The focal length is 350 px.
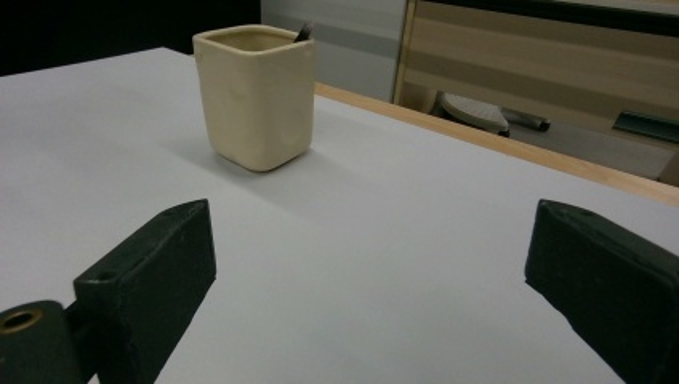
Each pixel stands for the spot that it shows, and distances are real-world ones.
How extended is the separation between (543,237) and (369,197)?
0.708ft

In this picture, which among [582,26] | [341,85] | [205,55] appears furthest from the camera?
[341,85]

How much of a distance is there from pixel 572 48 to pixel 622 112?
0.266 metres

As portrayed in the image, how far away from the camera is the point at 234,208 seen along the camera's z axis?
0.893 feet

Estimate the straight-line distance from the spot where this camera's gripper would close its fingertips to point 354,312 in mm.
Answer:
111

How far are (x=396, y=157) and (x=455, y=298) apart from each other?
0.173 meters

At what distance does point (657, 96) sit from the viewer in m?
1.055

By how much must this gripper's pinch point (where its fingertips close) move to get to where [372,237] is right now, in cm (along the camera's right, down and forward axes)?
(1.6, 2.7, 14.4)

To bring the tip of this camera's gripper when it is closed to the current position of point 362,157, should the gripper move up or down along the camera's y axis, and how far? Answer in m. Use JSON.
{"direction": "up", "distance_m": 0.041}

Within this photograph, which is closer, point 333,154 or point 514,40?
point 333,154

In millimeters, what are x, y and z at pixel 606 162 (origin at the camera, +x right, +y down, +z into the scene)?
(1304, -143, 1684)

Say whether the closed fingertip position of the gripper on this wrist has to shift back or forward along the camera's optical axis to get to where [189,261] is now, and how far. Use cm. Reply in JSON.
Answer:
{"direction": "back", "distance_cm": 3.2}

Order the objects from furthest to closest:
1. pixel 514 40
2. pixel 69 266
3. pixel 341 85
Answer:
1. pixel 341 85
2. pixel 514 40
3. pixel 69 266

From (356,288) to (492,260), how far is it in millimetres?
102

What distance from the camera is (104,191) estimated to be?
0.280 metres

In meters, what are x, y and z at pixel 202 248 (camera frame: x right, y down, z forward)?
(-0.034, 0.014, 0.087)

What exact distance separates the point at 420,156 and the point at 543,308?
189mm

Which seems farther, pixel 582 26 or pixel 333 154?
pixel 582 26

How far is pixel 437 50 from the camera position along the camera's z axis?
4.468 feet

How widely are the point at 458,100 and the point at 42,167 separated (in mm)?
1930

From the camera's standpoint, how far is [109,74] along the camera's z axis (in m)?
0.502

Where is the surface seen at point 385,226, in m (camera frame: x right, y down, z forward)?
(0.036, 0.027, 0.267)

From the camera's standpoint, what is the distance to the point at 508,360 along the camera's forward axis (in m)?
0.184

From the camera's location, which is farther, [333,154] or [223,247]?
[333,154]

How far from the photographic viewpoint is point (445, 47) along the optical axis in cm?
133.7

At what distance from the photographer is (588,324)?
0.235ft

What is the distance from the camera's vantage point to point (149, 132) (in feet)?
1.205
